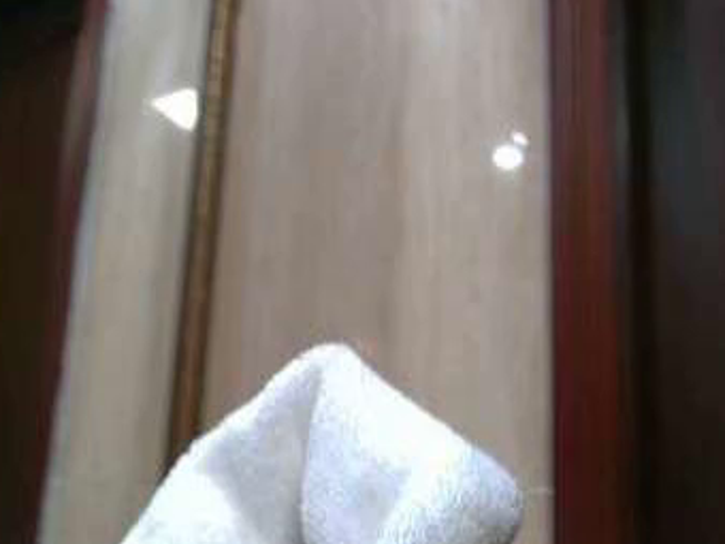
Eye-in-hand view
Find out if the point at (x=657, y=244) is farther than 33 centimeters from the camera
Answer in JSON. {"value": true}
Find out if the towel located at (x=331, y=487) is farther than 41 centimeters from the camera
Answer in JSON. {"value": false}
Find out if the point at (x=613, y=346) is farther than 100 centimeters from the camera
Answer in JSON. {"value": false}
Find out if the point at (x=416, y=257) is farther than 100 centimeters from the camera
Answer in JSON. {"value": false}
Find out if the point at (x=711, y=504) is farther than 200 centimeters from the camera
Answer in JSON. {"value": false}
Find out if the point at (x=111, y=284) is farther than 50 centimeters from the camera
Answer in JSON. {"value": true}
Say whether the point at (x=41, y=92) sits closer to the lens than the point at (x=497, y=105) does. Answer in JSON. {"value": false}
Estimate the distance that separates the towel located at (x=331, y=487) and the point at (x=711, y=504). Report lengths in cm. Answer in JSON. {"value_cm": 61.8}
